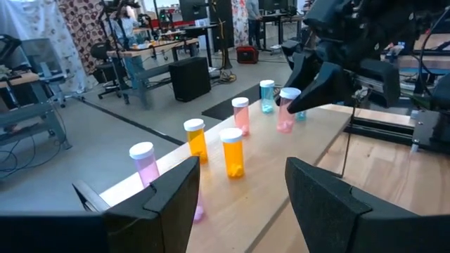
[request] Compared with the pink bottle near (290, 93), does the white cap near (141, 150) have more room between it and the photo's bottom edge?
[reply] No.
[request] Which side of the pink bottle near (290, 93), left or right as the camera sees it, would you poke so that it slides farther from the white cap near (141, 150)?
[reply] Left.
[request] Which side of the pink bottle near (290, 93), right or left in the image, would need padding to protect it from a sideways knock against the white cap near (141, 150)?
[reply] Left.
